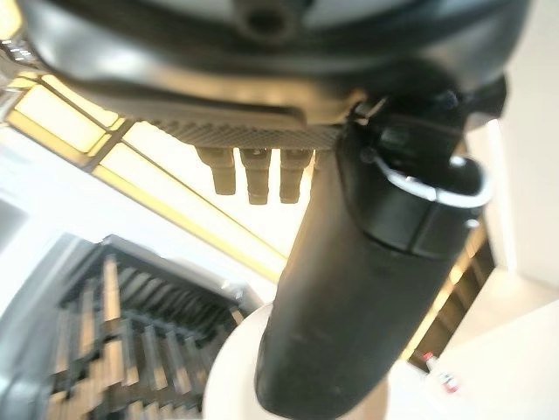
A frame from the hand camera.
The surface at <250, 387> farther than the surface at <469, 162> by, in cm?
Just about 25.6 cm.

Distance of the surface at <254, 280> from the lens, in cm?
I'd estimate 49.8 cm.

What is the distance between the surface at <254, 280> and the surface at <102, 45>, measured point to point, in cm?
47.8 cm

